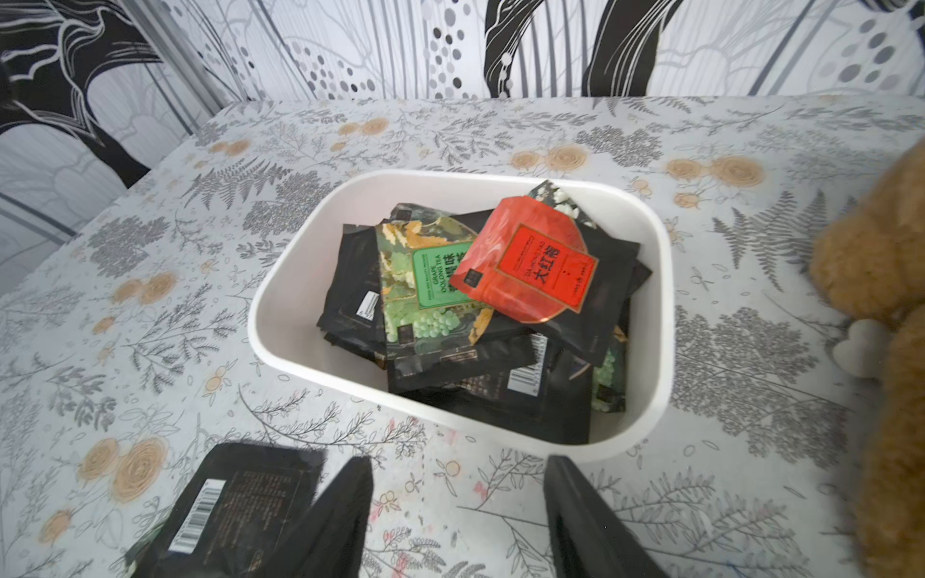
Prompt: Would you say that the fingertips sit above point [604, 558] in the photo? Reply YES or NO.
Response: YES

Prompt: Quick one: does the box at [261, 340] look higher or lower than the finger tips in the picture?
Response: higher

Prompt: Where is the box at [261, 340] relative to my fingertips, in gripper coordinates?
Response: 4.8 in to the left; 1.0 in down; 3.9 in forward

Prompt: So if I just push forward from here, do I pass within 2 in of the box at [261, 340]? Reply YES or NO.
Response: NO

